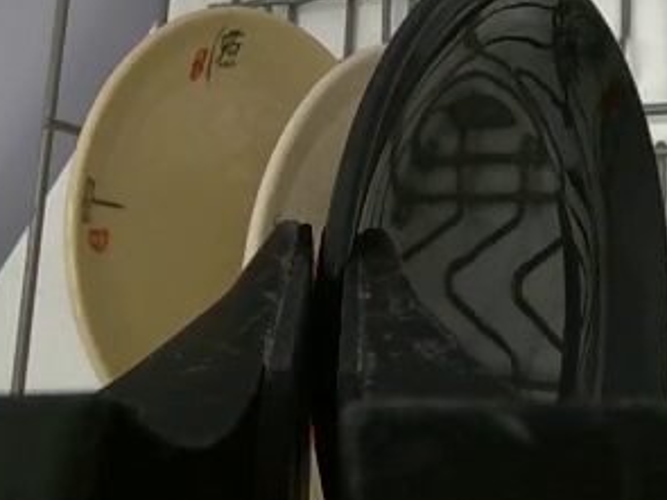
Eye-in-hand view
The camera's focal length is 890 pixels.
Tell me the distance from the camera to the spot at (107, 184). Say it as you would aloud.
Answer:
twenty-six centimetres
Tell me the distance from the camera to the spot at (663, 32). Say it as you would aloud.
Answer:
thirty-one centimetres
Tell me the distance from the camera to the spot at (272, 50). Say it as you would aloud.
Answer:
thirty centimetres
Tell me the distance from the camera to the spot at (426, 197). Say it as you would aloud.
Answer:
sixteen centimetres
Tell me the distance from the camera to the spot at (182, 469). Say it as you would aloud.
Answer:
five centimetres
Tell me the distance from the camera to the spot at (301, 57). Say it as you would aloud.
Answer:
thirty-one centimetres
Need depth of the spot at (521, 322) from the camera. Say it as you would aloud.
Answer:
nineteen centimetres
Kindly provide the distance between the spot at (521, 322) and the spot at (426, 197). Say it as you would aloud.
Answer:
four centimetres
